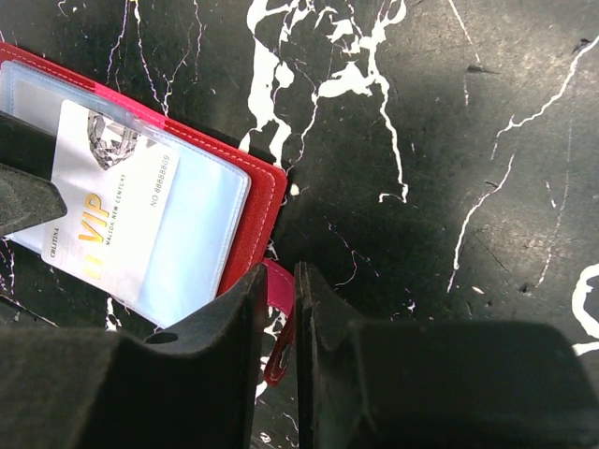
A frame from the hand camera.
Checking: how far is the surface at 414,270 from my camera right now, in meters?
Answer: Approx. 0.143 m.
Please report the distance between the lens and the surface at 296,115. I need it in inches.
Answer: Approx. 5.5 in.
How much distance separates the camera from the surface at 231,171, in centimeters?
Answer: Approx. 14.5 cm.
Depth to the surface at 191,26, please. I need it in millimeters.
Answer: Approx. 142 mm.
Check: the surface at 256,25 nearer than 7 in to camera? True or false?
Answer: True.
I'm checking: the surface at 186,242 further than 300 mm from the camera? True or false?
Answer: False.
